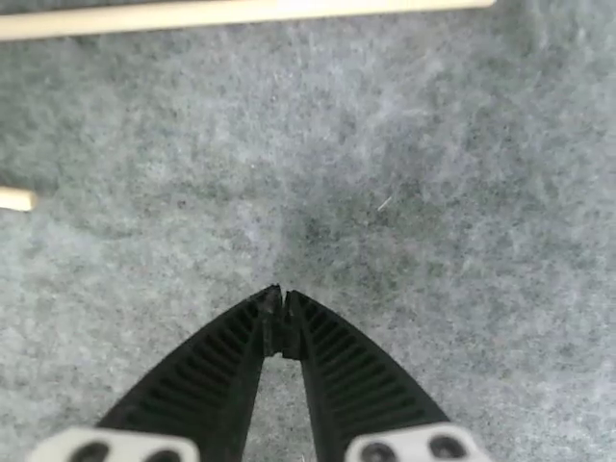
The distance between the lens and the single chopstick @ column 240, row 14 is 0.112m.
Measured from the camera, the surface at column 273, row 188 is 0.124m away.
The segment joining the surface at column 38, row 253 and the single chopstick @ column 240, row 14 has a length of 0.087m.
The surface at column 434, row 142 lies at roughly 0.124m from the camera.
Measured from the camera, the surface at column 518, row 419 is 0.151m away.
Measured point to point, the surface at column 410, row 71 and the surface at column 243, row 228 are 0.064m apart.
